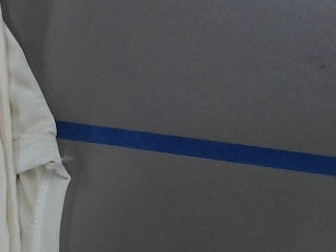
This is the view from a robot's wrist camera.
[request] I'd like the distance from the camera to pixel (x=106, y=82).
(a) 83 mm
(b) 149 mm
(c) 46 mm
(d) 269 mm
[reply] (d)
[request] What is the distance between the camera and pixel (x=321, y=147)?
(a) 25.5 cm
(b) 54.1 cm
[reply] (a)
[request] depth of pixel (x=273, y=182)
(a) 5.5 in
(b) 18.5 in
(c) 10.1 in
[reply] (c)
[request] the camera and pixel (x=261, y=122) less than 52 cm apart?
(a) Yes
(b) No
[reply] (a)
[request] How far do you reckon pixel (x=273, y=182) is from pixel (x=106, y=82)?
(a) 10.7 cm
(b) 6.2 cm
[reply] (a)
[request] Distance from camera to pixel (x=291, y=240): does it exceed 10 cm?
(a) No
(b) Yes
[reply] (b)
